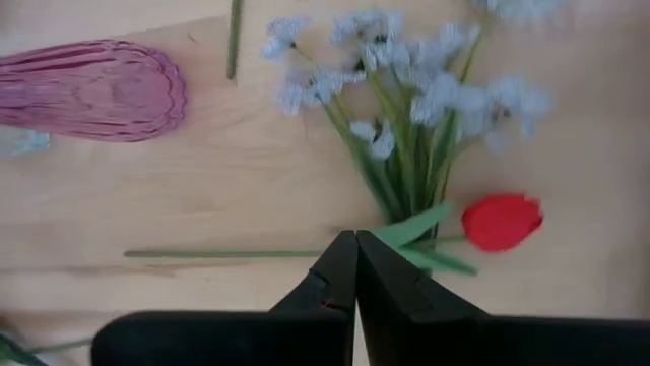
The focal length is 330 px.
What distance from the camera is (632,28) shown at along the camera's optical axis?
188 millimetres

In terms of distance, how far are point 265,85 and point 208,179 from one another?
0.292 ft

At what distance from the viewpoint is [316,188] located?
0.818 ft

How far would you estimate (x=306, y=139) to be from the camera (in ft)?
0.787

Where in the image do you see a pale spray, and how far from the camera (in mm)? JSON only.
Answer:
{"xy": [407, 70], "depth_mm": 212}

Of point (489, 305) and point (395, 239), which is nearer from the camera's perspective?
point (395, 239)

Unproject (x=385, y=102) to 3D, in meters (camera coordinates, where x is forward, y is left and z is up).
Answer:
(0.217, -0.039, 0.055)

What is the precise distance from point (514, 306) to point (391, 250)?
0.217 metres

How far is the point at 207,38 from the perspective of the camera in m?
0.232

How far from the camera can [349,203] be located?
0.247 meters

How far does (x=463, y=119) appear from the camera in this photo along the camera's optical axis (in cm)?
21.5

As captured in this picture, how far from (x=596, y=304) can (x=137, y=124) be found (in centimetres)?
34.1

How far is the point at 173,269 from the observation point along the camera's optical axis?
0.971 ft

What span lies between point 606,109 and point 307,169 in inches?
7.75

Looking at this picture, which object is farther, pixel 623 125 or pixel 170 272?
pixel 170 272

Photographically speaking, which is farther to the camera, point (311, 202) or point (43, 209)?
point (43, 209)

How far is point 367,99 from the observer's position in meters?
0.223

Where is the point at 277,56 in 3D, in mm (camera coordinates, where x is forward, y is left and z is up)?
(225, 34, 89)

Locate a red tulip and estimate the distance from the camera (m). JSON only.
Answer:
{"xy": [504, 221], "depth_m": 0.206}
